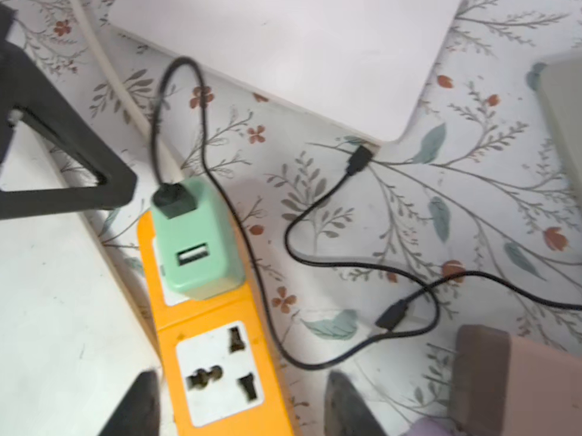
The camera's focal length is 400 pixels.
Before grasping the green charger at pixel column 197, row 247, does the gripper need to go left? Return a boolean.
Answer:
True
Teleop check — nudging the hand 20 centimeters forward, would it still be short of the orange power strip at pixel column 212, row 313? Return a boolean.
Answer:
False
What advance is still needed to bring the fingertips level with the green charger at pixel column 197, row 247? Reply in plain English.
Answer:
Something like 6.3 centimeters.
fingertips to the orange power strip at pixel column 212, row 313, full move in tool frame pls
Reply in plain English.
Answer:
The fingertips will meet the orange power strip at pixel column 212, row 313 after a gripper-frame move of 1.5 centimeters to the left, 5.3 centimeters down and 7.9 centimeters forward.
